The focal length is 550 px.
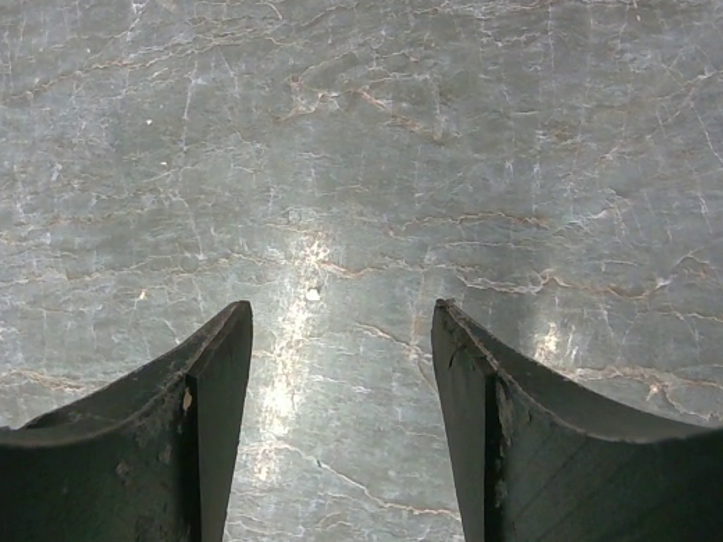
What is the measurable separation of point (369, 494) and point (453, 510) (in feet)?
0.131

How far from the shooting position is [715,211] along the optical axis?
229mm

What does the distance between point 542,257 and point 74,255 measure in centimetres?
25.3

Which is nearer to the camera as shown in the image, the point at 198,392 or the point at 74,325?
the point at 198,392

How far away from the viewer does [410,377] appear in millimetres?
258

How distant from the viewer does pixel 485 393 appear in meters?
0.094

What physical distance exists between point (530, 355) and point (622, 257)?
0.058m

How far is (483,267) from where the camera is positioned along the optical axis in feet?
0.824

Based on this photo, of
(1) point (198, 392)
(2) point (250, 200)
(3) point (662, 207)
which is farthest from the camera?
(2) point (250, 200)

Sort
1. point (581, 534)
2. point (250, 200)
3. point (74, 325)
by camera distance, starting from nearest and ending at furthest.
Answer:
point (581, 534) < point (250, 200) < point (74, 325)

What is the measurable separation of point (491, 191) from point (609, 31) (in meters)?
0.088

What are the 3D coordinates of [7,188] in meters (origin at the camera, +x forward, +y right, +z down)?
(0.318, -0.214, -0.050)

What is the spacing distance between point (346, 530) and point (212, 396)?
191 millimetres

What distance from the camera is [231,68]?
0.284 m

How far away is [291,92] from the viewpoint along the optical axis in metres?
0.275

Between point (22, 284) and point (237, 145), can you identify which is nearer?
point (237, 145)

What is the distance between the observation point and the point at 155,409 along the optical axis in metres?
0.080

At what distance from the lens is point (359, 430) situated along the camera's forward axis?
0.264 meters

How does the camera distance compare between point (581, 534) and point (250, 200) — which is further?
point (250, 200)

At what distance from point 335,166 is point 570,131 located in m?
0.110

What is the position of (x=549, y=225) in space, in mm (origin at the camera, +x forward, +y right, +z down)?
(244, 84, -20)

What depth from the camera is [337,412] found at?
267mm

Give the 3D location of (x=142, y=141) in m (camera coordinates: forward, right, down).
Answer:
(0.296, -0.122, -0.072)
